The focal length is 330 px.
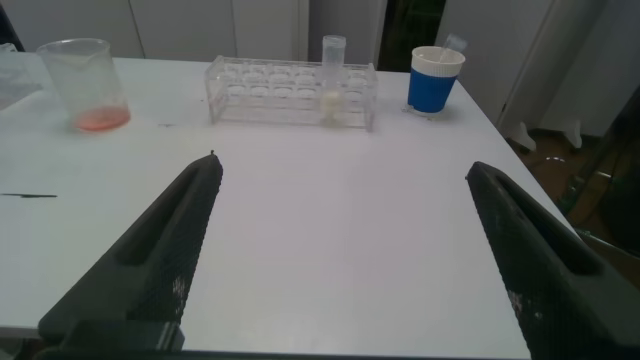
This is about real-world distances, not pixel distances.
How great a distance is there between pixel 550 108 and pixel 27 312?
217.4 cm

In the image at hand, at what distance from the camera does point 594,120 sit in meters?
1.73

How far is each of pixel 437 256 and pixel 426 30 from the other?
2413 mm

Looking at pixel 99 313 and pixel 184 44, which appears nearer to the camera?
pixel 99 313

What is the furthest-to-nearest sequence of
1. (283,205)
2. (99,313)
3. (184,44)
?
(184,44) → (283,205) → (99,313)

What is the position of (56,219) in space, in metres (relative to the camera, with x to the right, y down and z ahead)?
(-0.262, 0.036, 0.322)

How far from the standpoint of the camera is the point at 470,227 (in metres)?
0.34

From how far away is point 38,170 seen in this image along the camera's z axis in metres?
0.38

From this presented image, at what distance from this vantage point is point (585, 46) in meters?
1.55

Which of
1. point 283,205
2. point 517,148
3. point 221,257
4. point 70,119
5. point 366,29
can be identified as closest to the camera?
point 221,257

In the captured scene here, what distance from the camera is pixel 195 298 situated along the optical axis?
26.5cm

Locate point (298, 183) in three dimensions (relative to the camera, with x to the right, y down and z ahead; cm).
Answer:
(-2.2, 0.0, 37.8)

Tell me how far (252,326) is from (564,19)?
175.8 centimetres

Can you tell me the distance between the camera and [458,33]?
1402 mm

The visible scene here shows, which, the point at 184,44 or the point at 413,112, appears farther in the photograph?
the point at 184,44

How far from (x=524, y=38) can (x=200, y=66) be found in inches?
53.68

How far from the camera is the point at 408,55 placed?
8.322 feet

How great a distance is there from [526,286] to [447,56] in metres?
0.49

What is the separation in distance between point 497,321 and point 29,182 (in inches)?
19.42

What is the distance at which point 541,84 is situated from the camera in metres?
1.56

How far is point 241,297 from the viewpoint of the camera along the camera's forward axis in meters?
0.27

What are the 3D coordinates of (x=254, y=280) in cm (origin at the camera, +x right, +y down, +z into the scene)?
(-5.4, 8.4, 28.0)

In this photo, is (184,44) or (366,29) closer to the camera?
(366,29)
